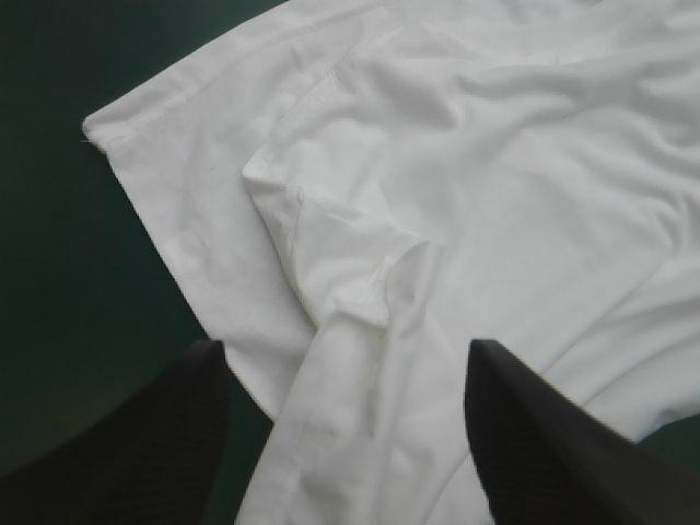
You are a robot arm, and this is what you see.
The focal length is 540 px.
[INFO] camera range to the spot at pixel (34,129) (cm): 31
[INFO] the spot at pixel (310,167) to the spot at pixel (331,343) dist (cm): 10
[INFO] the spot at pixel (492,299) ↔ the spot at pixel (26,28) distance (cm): 31
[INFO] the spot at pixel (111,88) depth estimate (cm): 31
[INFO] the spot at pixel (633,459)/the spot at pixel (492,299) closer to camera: spot at pixel (633,459)
